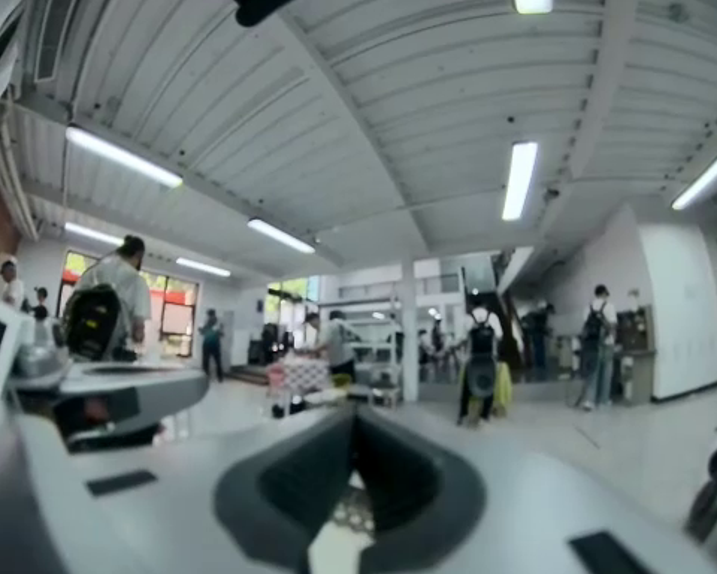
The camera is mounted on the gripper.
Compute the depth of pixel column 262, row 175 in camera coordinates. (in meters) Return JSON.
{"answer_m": 2.35}
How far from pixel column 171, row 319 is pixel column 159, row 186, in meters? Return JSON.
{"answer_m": 4.09}
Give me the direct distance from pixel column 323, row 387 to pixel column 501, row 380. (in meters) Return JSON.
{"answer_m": 2.33}
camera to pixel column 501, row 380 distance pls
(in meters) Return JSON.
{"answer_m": 2.46}
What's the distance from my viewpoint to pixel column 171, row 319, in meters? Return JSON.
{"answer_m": 4.80}
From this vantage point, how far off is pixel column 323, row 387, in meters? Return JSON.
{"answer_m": 2.79}
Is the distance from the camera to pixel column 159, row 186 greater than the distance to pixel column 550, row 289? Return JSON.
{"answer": false}
